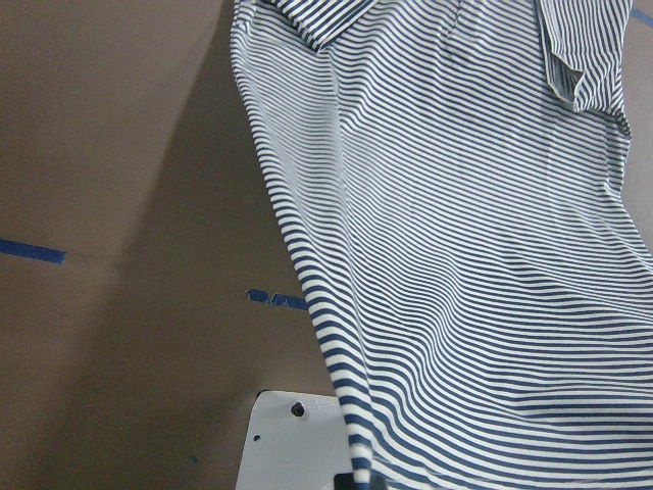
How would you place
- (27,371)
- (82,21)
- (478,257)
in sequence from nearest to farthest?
1. (27,371)
2. (82,21)
3. (478,257)

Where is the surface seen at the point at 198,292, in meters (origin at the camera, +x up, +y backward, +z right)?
(-0.037, -0.393, -0.106)

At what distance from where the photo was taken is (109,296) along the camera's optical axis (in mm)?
372

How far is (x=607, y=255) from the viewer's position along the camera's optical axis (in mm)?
535

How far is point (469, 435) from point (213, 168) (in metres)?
0.283

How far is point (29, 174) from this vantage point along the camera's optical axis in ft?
1.184

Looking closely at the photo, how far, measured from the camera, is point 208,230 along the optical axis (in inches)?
15.68

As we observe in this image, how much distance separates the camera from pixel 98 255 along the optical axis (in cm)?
37.1

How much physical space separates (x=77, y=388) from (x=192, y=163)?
198mm

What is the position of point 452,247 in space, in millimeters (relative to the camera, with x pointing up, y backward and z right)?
(0, -463, 122)

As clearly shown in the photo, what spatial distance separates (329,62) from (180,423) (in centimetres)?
34.9

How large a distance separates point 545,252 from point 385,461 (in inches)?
13.58

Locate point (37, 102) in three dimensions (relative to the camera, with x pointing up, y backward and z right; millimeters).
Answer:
(112, -366, -224)

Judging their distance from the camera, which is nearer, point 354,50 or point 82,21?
point 82,21

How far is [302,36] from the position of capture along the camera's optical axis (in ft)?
1.473

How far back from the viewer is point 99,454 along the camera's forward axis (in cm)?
36.6

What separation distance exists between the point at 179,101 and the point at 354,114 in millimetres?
161

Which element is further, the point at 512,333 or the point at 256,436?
the point at 512,333

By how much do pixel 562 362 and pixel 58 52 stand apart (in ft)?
1.575

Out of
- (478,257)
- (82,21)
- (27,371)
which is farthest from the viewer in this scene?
(478,257)

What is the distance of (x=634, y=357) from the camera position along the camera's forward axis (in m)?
0.425

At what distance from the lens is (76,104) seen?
37.4 centimetres
